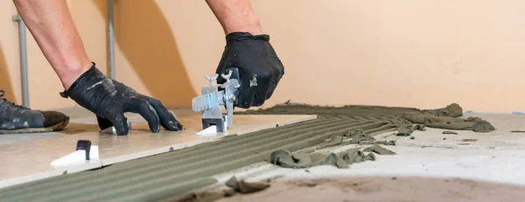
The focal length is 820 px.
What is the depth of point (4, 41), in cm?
208.2
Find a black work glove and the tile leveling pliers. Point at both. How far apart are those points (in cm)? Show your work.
Black work glove: pixel (117, 103), depth: about 141.4 cm
Tile leveling pliers: pixel (218, 100), depth: about 139.9 cm
Offset across the image: about 17.4 cm
Depth offset = 141.4 - 139.9 = 1.5 cm
Straight-line distance = sqrt(offset across the image^2 + depth offset^2) = sqrt(17.4^2 + 1.5^2) = 17.5 cm
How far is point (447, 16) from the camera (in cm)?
194.4
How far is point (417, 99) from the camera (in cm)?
200.3
